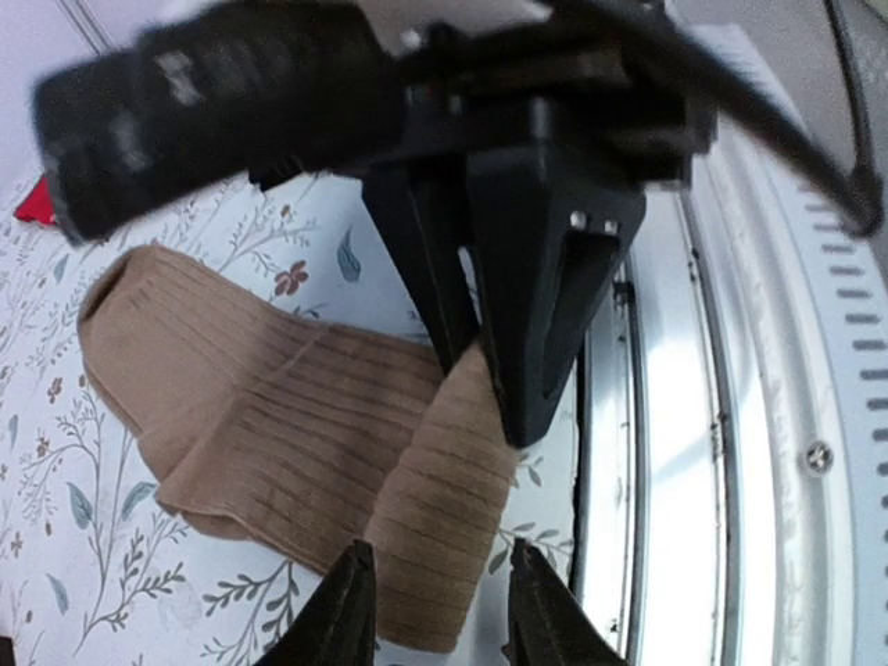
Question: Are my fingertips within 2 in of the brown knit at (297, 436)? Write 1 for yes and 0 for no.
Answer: 0

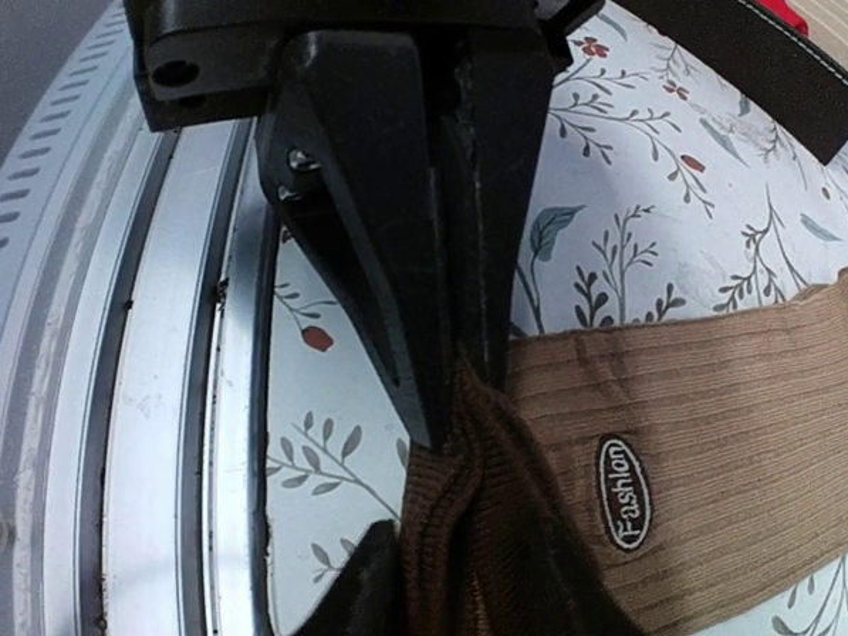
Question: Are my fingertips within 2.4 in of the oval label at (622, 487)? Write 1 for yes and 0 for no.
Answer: 1

